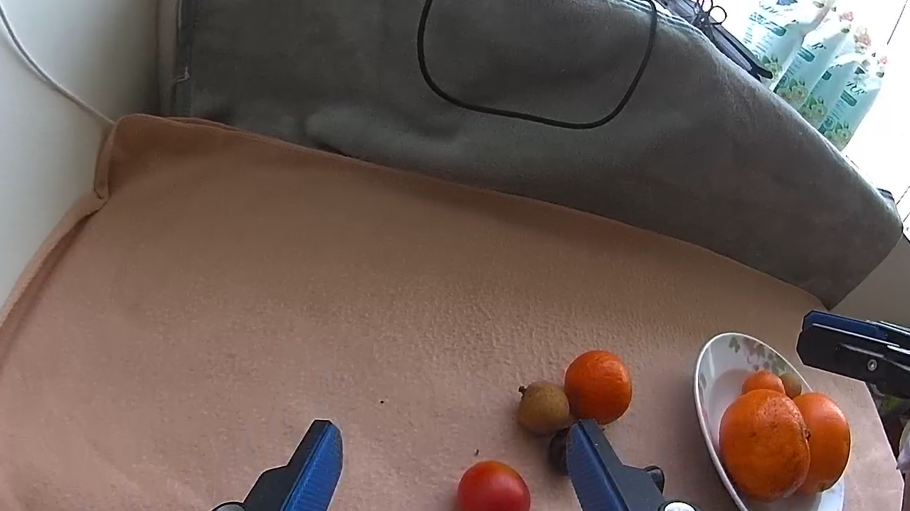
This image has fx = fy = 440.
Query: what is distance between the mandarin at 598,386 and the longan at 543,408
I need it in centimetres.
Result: 3.2 centimetres or so.
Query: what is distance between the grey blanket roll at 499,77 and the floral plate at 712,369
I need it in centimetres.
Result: 25.1 centimetres or so.
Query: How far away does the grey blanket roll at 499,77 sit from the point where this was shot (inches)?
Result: Somewhere near 10.4 inches.
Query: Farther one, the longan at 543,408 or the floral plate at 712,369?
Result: That's the floral plate.
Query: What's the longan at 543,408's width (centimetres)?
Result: Best guess: 2.7 centimetres.
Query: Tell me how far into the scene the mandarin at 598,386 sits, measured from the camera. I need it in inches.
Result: I'd say 8.5 inches.
